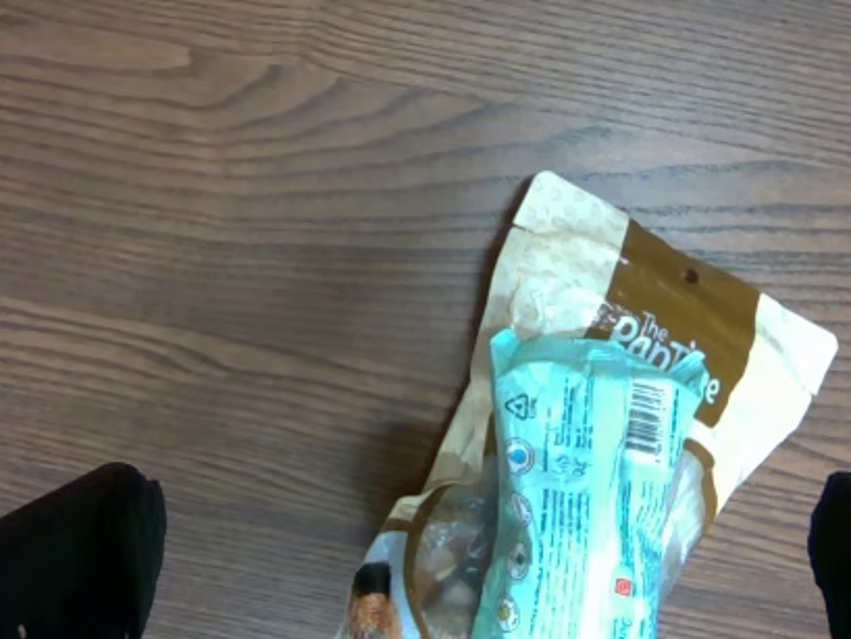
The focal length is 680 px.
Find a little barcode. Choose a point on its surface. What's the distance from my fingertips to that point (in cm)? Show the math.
Where the fingertips would meet: at (469, 505), depth ≈ 9.5 cm
Little barcode: at (650, 392), depth ≈ 24.5 cm
Forward = object depth − fingertip depth = 24.5 − 9.5 = 15.0 cm
Right of the fingertips ≈ 6.4 cm
Down from the fingertips ≈ 1.2 cm
Straight-line distance = √(forward² + right² + down²) = √(15.0² + 6.4² + 1.2²) = 16.4 cm
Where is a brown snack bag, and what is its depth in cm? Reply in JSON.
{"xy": [589, 282], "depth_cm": 26.2}
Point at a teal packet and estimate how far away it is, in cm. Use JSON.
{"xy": [594, 411], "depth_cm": 24.3}
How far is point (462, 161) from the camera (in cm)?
29.6
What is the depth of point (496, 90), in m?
0.296
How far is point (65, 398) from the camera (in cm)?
29.8
